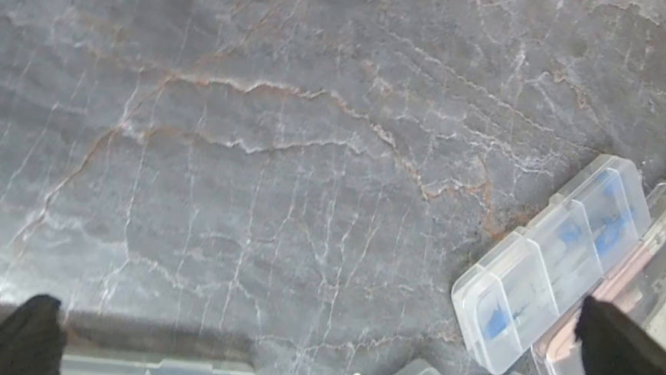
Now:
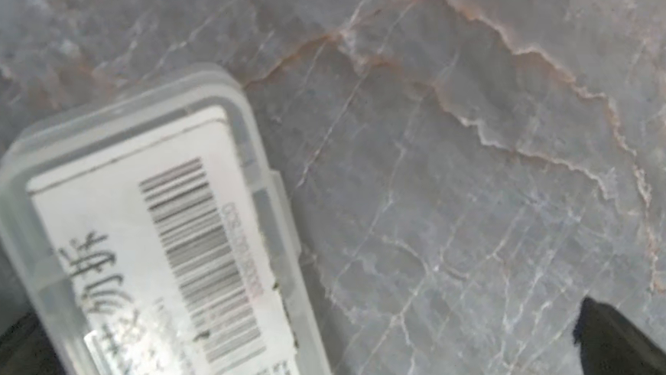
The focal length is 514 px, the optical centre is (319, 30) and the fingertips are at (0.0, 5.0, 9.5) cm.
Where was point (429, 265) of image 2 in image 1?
[242, 241]
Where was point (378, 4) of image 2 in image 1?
[139, 99]
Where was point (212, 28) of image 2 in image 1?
[35, 154]
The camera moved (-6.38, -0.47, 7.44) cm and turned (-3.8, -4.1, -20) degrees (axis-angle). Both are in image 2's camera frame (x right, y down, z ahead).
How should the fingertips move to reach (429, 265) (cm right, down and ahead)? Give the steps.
Same point in image 1: (242, 241)
Lens distortion: small
Corrected for the turn = (242, 241) rotated by (3.8, 4.1, 20) degrees = (221, 169)
Disparity in x = 221 - 429 = -208 px
Pixels from centre = 221 - 319 = -98 px
Depth = (focal length * move right - pixels from centre * move ahead) / disparity = (514 * (-6.38) - (-98) * 7.44) / (-208) = (-3279.32 - (-729.12)) / (-208) = -2550.2 / (-208) = 12.3 cm
Right of the camera ≈ 2.6 cm
Down from the camera ≈ 5.3 cm
From the fingertips = (right, down, depth) - fingertips = (2.6, 5.3, 12.3) - (0.0, 5.0, 9.5) = (2.6, 0.3, 2.8) cm
Between the fingers? no
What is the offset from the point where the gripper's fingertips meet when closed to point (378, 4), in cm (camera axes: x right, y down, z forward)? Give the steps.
Same point in image 1: (139, 99)
Lens distortion: small
Corrected for the turn = (139, 99) rotated by (3.8, 4.1, 20) degrees = (173, 6)
Disparity in x = 173 - 378 = -205 px
Pixels from centre = 173 - 319 = -146 px
Depth = (focal length * move right - pixels from centre * move ahead) / disparity = (514 * (-6.38) - (-146) * 7.44) / (-205) = (-3279.32 - (-1086.24)) / (-205) = -2193.08 / (-205) = 10.7 cm
Right of the camera = (x - centre x) * depth / focal length = (378 - 319) * 10.7 / 514 = 1.2 cm
Down from the camera = (y - centre y) * depth / focal length = (4 - 30) * 10.7 / 514 = -0.5 cm
From the fingertips = (right, down, depth) - fingertips = (1.2, -0.5, 10.7) - (0.0, 5.0, 9.5) = (1.2, -5.5, 1.2) cm
Between the fingers? no
